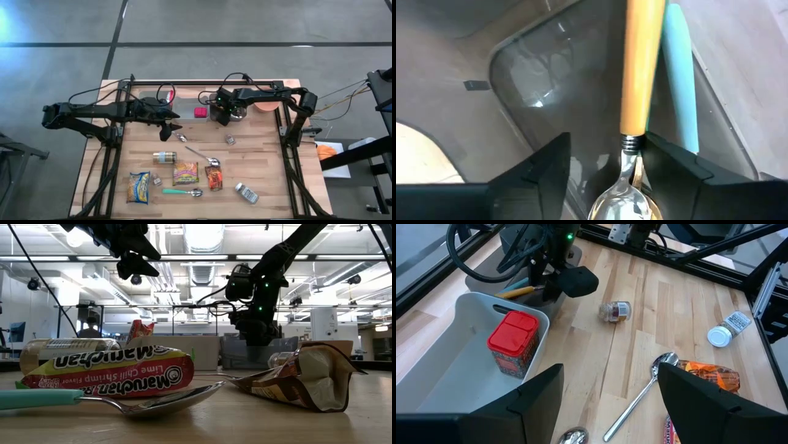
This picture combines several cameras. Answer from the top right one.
> distance gripper fingertips→the teal handle at (681,79)?
(A) 14 millimetres
(B) 27 millimetres
(C) 52 millimetres
C
> distance gripper fingertips→the orange handle at (641,67)?
(A) 43 millimetres
(B) 15 millimetres
(C) 26 millimetres
(D) 9 millimetres
A
> distance gripper fingertips→the grey bin at (536,79)?
(A) 42 millimetres
(B) 59 millimetres
B
